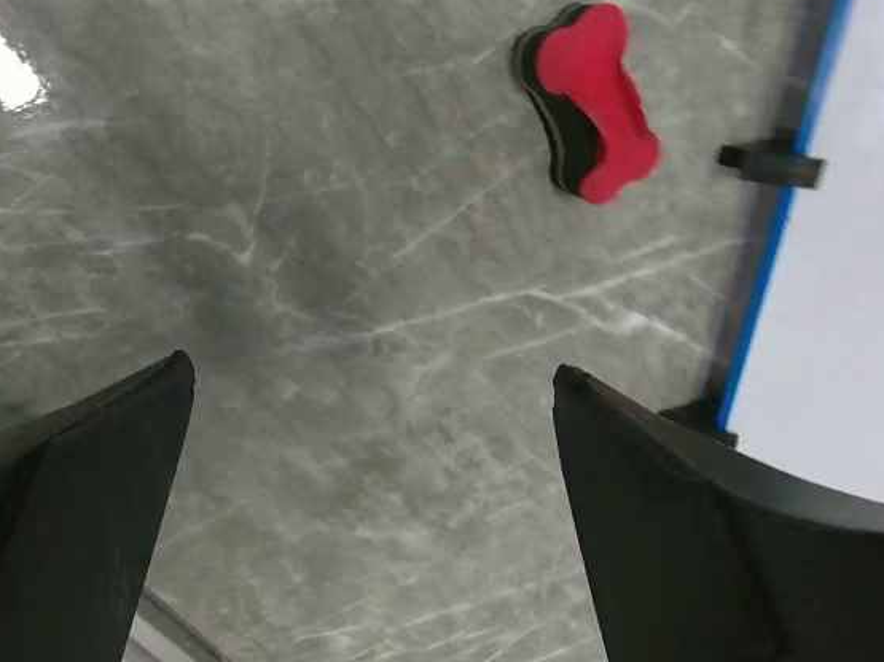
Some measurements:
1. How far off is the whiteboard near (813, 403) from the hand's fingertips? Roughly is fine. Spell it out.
twenty-eight centimetres
